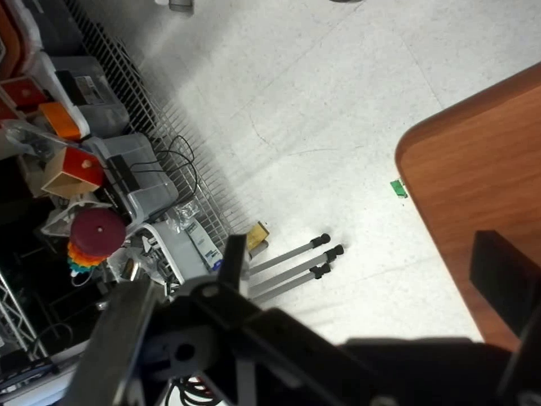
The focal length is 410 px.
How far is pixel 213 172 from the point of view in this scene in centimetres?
137.3

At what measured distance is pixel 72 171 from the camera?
3.802 ft

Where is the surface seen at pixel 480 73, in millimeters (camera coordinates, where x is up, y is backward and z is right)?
(263, -818, 426)

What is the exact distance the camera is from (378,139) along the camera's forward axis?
3.249 ft

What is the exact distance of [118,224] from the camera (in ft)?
4.166

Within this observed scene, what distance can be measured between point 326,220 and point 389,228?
18.5 cm

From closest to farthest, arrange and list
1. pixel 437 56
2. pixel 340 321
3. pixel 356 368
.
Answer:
pixel 356 368 < pixel 437 56 < pixel 340 321

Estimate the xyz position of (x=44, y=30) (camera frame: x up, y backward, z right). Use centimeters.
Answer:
(54.8, -135.1, -71.5)

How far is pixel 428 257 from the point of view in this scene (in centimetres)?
101.1

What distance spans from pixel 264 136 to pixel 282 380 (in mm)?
1139

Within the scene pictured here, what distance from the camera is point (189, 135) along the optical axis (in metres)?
1.382

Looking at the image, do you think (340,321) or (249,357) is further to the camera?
(340,321)

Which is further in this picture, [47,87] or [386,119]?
[47,87]

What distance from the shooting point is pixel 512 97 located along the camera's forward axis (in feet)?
0.584

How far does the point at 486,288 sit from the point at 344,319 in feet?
3.745

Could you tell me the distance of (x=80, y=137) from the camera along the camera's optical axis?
4.087 feet

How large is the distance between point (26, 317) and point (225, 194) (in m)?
0.669

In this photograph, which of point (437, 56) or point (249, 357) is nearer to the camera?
point (249, 357)

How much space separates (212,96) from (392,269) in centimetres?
73.6

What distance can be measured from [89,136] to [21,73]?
0.286 metres

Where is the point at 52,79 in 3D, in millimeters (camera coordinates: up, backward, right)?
(366, -1263, -644)

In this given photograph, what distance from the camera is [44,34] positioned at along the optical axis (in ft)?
4.433

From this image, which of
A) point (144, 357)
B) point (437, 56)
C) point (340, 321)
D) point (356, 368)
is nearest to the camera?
point (356, 368)
